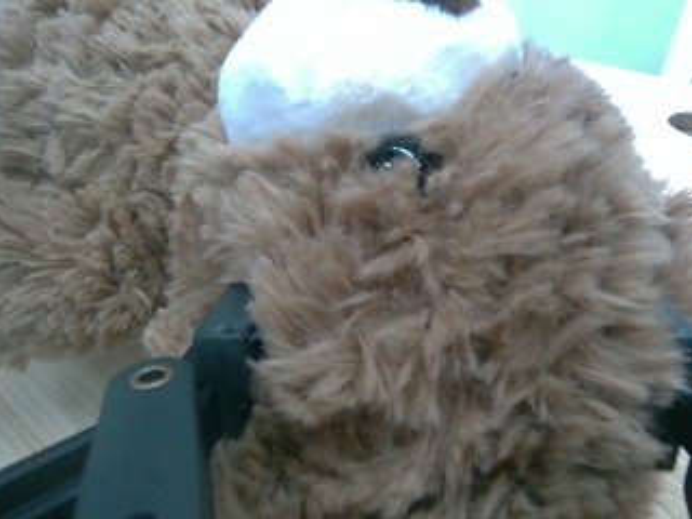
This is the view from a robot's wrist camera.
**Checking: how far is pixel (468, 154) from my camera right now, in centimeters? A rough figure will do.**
7 centimeters

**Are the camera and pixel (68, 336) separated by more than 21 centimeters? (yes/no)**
no

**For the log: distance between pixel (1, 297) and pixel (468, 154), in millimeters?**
116 millimeters

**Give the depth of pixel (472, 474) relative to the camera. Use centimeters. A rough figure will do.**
6 centimeters

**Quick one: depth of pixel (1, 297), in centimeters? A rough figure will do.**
12 centimeters

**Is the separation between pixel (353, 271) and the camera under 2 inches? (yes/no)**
no

